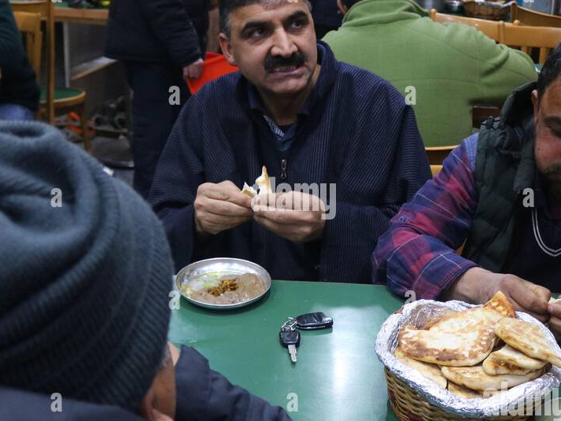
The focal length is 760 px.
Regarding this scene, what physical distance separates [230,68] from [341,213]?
7.44ft

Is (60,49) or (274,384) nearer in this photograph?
(274,384)

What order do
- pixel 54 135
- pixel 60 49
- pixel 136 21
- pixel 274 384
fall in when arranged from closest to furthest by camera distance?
1. pixel 54 135
2. pixel 274 384
3. pixel 136 21
4. pixel 60 49

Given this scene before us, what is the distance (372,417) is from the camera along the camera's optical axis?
149 centimetres

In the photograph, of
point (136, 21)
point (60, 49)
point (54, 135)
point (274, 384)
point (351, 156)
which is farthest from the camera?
point (60, 49)

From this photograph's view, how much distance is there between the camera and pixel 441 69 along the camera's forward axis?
3.18 m

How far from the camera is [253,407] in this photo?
4.35 ft

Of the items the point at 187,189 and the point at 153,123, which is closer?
the point at 187,189

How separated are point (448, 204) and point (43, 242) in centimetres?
150

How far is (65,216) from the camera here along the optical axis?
773 mm

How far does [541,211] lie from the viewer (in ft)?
6.56

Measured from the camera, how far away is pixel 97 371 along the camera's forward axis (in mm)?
782

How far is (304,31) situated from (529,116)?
0.79 meters

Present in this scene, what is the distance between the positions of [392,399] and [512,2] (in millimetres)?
4110

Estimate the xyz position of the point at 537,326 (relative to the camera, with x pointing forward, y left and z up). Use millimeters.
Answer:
(1461, -503, -228)

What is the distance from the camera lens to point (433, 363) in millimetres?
1419

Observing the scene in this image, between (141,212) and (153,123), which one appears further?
(153,123)

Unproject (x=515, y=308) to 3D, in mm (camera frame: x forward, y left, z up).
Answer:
(1648, -518, -215)

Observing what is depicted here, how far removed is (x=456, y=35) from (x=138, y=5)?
1923 millimetres

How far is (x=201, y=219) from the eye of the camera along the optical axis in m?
2.19

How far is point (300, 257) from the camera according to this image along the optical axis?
2.41 metres

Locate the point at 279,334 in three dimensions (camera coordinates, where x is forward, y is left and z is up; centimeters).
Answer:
(175, 0, -29)

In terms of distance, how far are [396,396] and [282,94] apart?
122 cm
